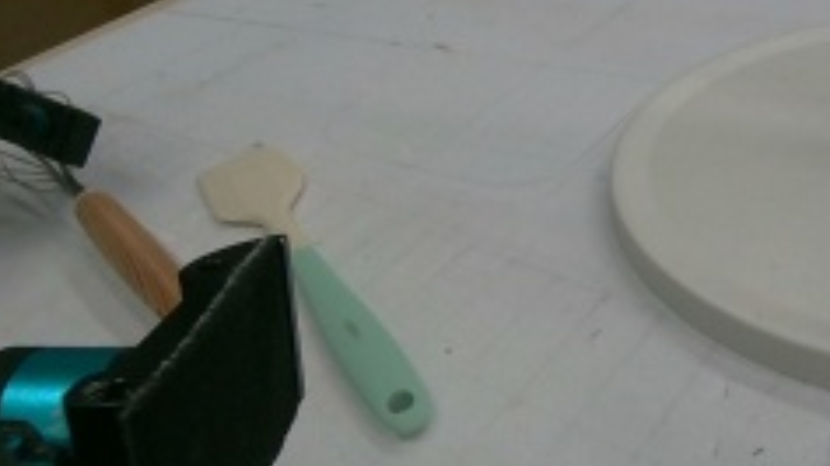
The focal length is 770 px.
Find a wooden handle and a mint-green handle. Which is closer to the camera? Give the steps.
Wooden handle: at (138, 257), depth ≈ 28.1 cm
Mint-green handle: at (369, 359), depth ≈ 22.4 cm
Compare the depths: 22.4 < 28.1
Answer: mint-green handle
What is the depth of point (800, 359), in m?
0.19
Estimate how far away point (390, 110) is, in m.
0.38
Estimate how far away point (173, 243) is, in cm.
31.6
